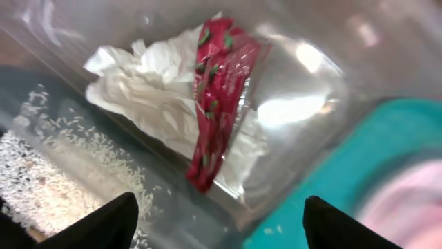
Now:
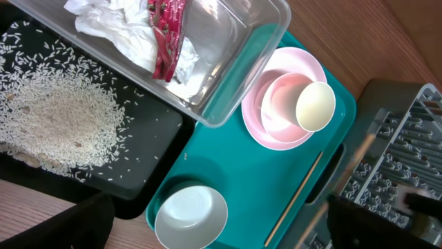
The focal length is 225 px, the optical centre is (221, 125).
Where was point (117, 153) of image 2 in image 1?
[136, 248]
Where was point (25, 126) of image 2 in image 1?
[40, 199]
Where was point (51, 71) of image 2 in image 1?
[73, 139]
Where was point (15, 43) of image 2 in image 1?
[40, 104]
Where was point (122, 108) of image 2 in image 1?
[150, 195]
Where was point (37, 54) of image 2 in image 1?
[61, 118]
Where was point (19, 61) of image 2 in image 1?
[43, 125]
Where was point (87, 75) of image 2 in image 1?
[112, 148]
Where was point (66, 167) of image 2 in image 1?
out of view
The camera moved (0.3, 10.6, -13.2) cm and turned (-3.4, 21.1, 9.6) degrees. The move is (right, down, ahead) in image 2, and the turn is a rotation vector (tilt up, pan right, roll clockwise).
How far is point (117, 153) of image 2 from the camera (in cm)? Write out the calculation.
In image 1: (136, 248)
Lens distortion: small
Corrected for the turn = (136, 248) rotated by (3.4, -21.1, -9.6) degrees = (54, 278)
Parallax in y = 278 - 153 = 125 px
Pixels from centre = 278 - 125 = 153 px
Depth = (focal length · move down - pixels from centre · move ahead) / parallax = (225 · 10.6 - 153 · (-13.2)) / 125 = (2385 - (-2019.6)) / 125 = 4404.6 / 125 = 35.2 cm
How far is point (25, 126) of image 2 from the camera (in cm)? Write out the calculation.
In image 1: (40, 199)
Lens distortion: small
Corrected for the turn = (40, 199) rotated by (3.4, -21.1, -9.6) degrees = (-129, 270)
Parallax in x = -129 - 25 = -154 px
Pixels from centre = -129 - 221 = -350 px
Depth = (focal length · move right - pixels from centre · move ahead) / parallax = (225 · 0.3 - (-350) · (-13.2)) / (-154) = (67.5 - 4620) / (-154) = -4552.5 / (-154) = 29.6 cm
